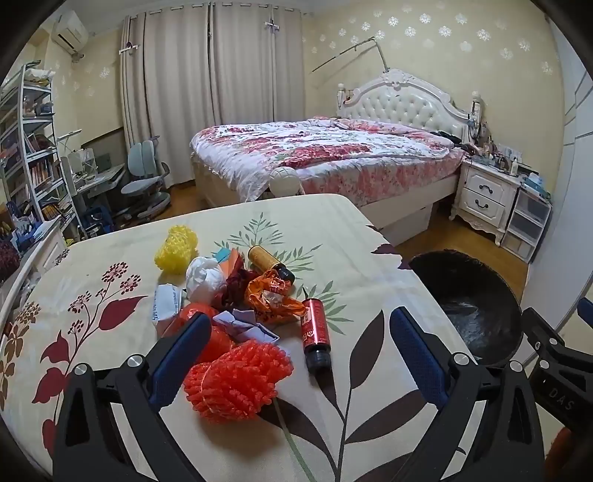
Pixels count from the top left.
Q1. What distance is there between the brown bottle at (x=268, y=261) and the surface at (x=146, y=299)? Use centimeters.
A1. Roughly 17.0 centimeters in a straight line.

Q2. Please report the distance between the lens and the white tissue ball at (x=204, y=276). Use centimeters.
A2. It's about 22.2 centimeters away.

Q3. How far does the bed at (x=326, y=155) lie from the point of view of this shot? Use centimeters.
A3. About 81.5 centimeters.

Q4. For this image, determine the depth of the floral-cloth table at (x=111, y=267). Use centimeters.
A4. 30.4 centimeters.

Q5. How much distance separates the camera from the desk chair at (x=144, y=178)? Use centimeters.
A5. Close to 202.4 centimeters.

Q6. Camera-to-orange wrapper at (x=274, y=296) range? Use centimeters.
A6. Roughly 19.9 centimeters from the viewpoint.

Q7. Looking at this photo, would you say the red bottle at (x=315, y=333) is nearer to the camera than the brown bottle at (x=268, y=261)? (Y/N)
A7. Y

